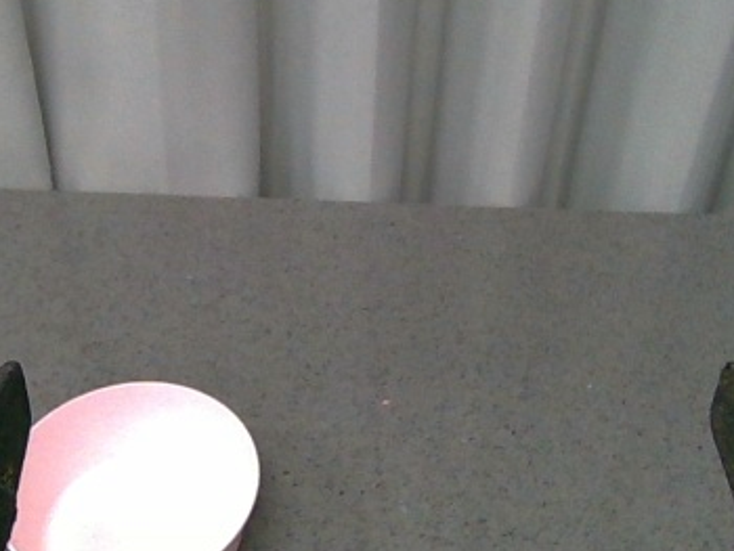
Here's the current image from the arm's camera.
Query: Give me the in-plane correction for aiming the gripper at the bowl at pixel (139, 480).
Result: 3.4in left, 11.2in down
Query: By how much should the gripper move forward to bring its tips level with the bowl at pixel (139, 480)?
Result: ~9.2in
